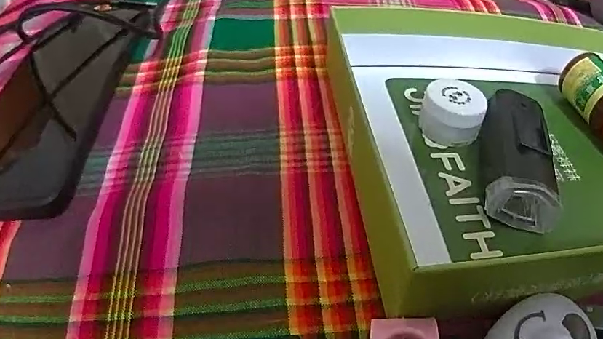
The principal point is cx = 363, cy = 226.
Tell me the coordinates of the black phone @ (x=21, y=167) in the camera's frame of reference, where the axes are x right, y down, z forward, in millimeters.
(-147, -28, 148)

Could you estimate the x, y, z coordinates of the white round gadget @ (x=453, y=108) relative to the camera? I'd like them in millimeters, and the axes are x right, y down, z forward.
(35, -50, 173)

